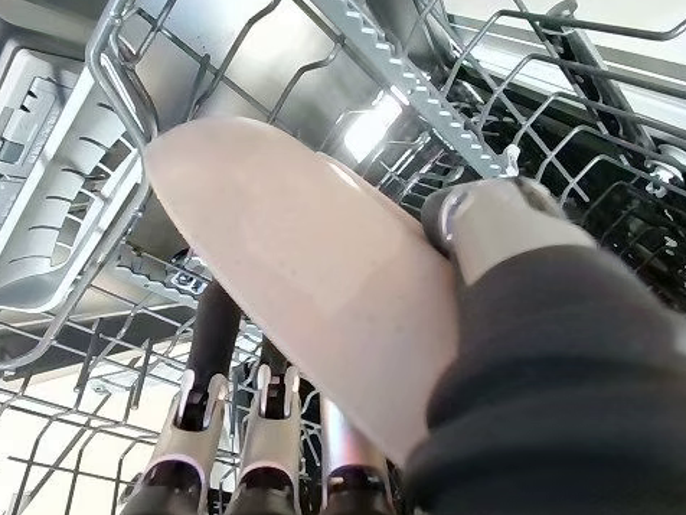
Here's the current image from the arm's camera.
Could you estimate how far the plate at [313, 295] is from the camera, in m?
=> 0.084 m
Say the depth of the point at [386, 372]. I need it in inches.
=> 3.0 in
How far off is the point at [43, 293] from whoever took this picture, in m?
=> 0.254 m
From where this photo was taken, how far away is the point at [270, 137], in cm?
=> 10.8 cm
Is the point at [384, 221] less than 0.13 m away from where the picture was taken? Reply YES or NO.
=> YES
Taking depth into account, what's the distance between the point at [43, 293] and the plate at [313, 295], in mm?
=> 244 mm
